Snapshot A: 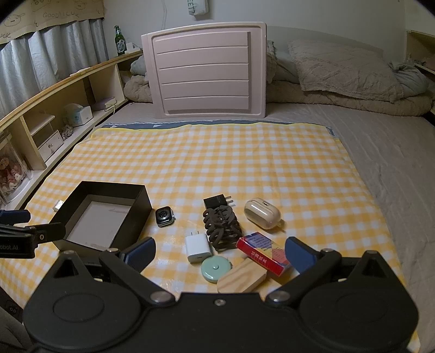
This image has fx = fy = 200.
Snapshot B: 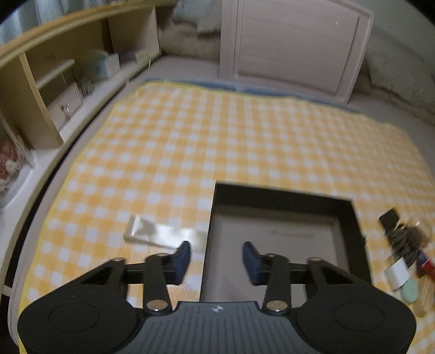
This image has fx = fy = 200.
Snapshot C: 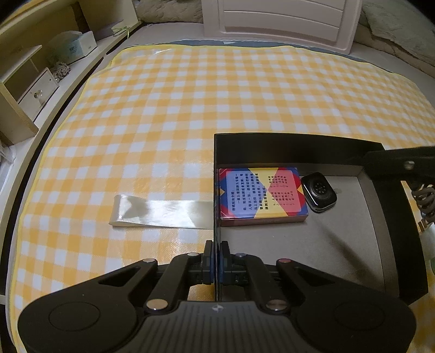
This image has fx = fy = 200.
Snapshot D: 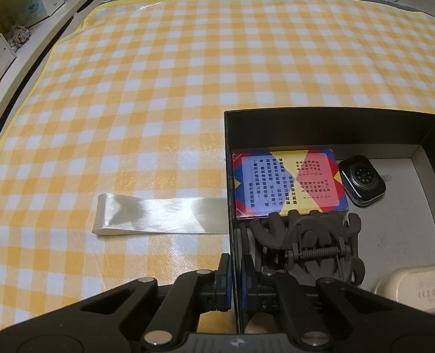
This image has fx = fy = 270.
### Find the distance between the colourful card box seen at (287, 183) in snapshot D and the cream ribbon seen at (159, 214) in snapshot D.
about 10.7 centimetres

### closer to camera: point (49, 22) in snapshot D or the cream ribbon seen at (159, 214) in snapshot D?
the cream ribbon seen at (159, 214) in snapshot D

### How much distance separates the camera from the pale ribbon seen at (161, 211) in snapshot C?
about 21.1 centimetres

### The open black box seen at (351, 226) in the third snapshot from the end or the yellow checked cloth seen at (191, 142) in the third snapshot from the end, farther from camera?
the yellow checked cloth

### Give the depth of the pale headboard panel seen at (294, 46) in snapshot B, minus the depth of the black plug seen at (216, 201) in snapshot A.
8.8 centimetres

